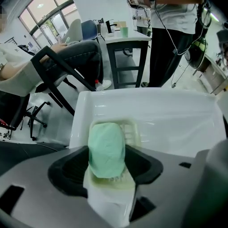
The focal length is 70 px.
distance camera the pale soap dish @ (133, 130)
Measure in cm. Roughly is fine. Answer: Along the camera's viewing axis, the pale soap dish @ (133, 130) is 11 cm out.
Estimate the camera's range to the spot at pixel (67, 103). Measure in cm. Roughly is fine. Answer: The spot at pixel (67, 103) sits 41 cm from the camera.
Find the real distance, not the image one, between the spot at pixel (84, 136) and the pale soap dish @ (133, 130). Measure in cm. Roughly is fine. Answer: The segment joining the spot at pixel (84, 136) and the pale soap dish @ (133, 130) has a length of 8 cm.
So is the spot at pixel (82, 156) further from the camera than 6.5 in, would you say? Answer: Nope.
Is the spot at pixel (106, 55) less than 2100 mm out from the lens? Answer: Yep.
